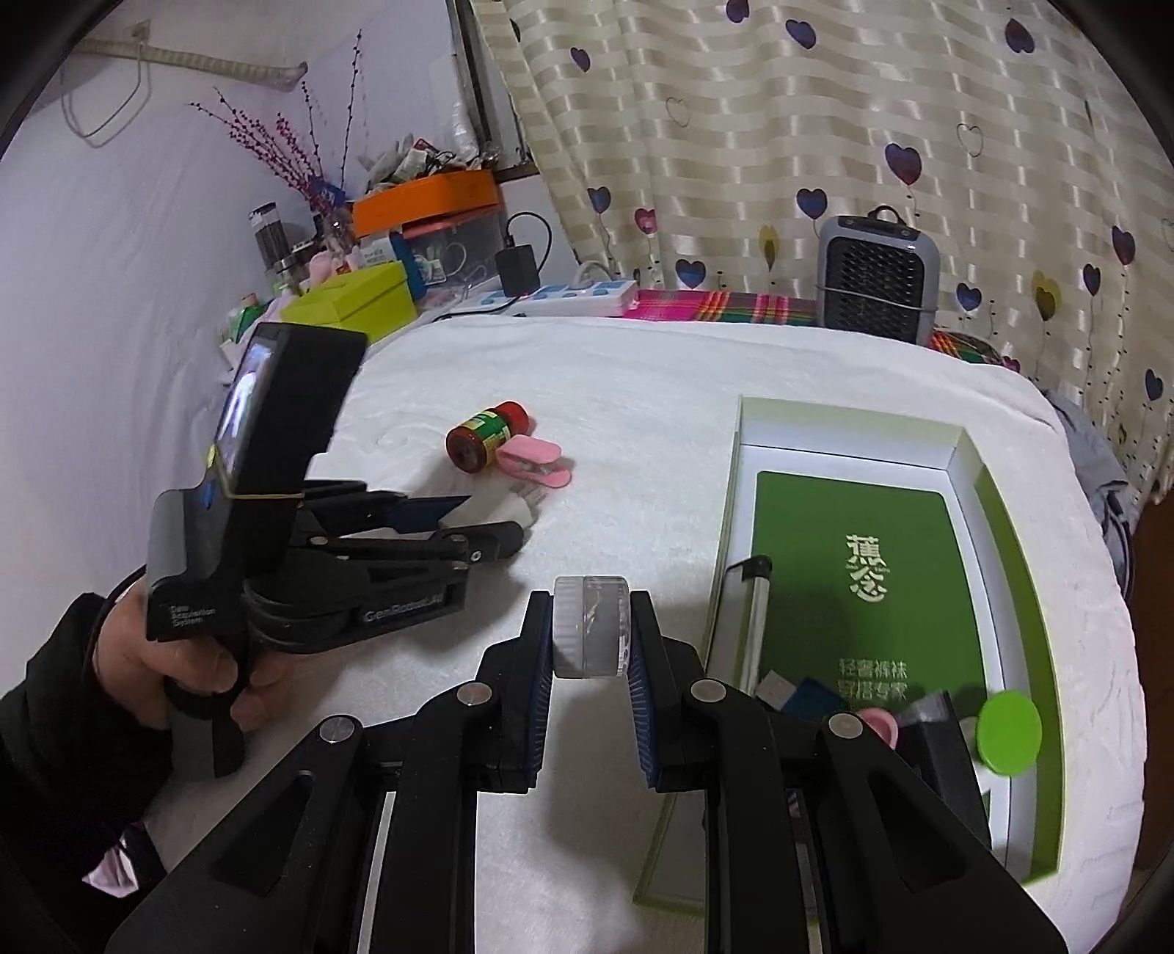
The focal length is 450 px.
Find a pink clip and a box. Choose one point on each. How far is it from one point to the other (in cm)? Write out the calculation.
Pink clip: pixel (527, 459), depth: about 26.1 cm
Box: pixel (919, 472), depth: about 21.6 cm
Difference in the image plane: about 23.3 cm
Depth difference = 26.1 - 21.6 = 4.5 cm
Distance = sqrt(difference in the image plane^2 + depth difference^2) = sqrt(23.3^2 + 4.5^2) = 23.7 cm
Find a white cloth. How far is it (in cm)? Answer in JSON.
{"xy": [637, 402], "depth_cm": 31.9}
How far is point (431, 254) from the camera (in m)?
0.740
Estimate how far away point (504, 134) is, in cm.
71.4
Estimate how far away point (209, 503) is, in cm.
10.5
